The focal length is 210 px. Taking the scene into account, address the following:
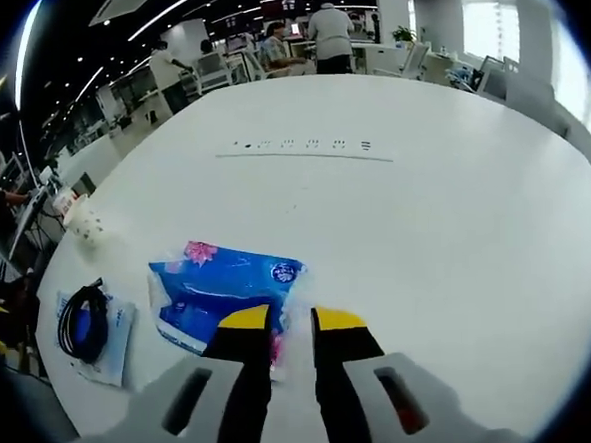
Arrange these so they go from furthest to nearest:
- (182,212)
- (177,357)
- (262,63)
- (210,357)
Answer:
(262,63)
(182,212)
(177,357)
(210,357)

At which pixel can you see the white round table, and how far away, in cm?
(447,211), 19.4 cm

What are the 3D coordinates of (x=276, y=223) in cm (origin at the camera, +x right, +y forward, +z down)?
(-2.0, 22.2, 0.2)

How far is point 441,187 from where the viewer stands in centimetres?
21.8

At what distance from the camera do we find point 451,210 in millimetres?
194

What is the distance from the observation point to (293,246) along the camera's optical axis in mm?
200

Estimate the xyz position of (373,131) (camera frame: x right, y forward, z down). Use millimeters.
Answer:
(134, 321, -153)

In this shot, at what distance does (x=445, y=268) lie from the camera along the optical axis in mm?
155

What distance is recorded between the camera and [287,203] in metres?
0.24

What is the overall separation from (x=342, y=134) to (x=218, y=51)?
2.59 metres

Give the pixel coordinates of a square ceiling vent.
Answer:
(127, 1)

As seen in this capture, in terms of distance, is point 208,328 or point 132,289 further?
point 132,289

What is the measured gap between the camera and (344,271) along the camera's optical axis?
0.17m

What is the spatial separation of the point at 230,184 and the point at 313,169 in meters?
0.12

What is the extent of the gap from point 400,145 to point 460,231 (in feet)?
0.56

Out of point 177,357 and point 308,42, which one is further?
point 308,42

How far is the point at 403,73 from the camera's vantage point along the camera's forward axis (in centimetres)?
128.7

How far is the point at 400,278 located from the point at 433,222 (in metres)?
0.08

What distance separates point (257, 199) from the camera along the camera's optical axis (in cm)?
25.1
